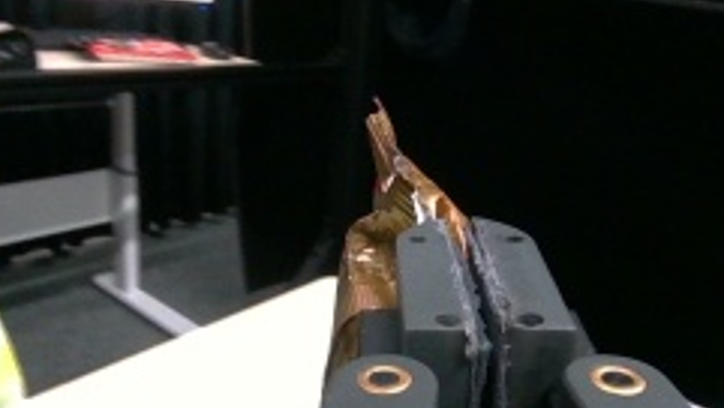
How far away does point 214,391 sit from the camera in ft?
1.570

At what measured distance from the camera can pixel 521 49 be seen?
1.431 metres

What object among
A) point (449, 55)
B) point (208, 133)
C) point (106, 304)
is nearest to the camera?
point (449, 55)

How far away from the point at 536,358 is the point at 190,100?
91.94 inches

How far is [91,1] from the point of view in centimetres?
186.2

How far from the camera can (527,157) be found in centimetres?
146.4

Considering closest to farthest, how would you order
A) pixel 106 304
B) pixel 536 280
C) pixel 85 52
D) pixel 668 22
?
pixel 536 280
pixel 668 22
pixel 85 52
pixel 106 304

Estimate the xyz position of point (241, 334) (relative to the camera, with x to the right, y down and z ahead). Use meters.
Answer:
(-0.106, 0.117, 0.582)

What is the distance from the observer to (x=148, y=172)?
7.442ft

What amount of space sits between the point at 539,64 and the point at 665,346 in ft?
2.169

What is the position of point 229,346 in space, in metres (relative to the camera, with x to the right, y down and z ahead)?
(-0.107, 0.117, 0.535)

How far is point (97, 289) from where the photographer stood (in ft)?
6.471

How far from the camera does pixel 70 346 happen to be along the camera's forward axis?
169.1 centimetres

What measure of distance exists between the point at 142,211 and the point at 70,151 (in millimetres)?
473

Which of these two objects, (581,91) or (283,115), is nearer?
(581,91)

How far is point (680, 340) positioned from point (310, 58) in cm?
105.1

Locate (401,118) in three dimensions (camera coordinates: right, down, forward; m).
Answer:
(0.103, -0.217, 1.678)

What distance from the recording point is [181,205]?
243.5cm

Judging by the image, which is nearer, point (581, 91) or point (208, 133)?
point (581, 91)

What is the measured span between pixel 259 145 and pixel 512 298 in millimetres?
1548

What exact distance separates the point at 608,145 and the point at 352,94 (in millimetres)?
615

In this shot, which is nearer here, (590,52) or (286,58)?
(590,52)

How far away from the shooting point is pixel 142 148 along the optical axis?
2222 millimetres
